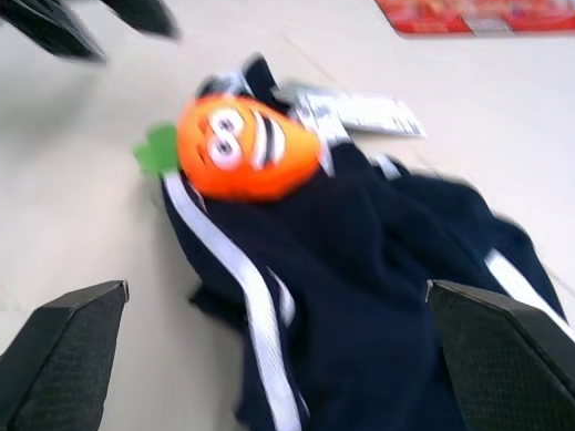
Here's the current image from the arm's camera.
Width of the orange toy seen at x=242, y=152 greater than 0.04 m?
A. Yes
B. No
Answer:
A
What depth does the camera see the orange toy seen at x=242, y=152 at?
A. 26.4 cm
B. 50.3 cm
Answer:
A
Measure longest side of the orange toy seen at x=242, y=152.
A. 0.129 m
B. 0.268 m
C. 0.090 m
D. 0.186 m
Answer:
C
